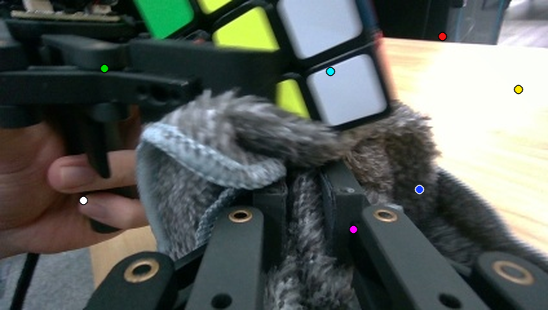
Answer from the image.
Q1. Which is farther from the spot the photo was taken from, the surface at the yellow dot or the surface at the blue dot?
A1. surface at the yellow dot

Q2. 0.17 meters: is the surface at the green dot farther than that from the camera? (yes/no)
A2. no

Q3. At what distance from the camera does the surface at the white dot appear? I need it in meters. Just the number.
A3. 0.135

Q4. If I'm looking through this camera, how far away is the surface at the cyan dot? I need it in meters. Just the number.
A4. 0.066

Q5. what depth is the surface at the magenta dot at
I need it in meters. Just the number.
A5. 0.073

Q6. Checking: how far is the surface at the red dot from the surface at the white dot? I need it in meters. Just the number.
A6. 1.514

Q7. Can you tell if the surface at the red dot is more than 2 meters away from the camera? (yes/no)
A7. no

